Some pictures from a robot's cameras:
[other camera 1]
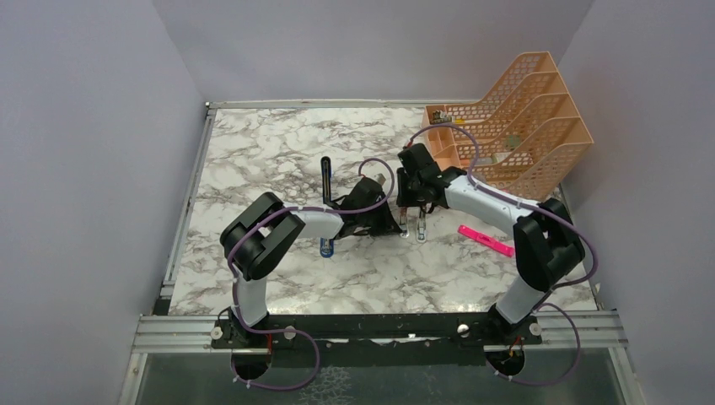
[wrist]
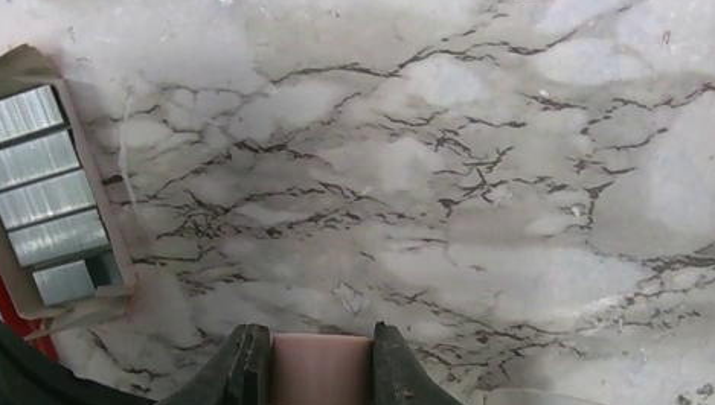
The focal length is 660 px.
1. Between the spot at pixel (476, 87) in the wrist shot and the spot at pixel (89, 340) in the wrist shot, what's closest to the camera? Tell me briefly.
The spot at pixel (476, 87) in the wrist shot is closest.
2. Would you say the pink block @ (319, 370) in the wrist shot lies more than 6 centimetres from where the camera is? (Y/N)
Y
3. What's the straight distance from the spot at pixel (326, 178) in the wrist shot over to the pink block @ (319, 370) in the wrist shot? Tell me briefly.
I'd say 7.8 centimetres.
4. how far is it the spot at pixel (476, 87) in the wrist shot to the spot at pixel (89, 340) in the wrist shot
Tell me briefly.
It comes to 15.4 centimetres.
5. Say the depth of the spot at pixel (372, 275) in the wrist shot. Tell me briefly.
Somewhere near 20.6 centimetres.
